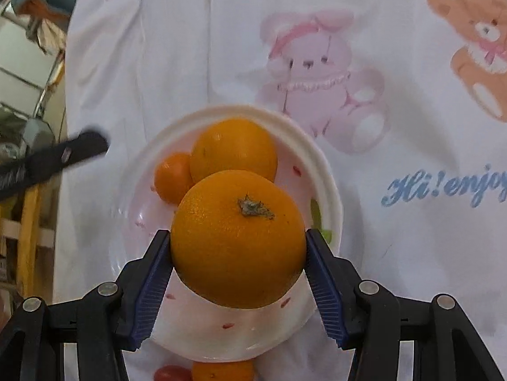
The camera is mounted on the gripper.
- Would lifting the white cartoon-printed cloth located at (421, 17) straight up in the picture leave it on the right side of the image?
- yes
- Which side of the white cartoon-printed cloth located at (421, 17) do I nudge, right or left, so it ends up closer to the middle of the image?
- right
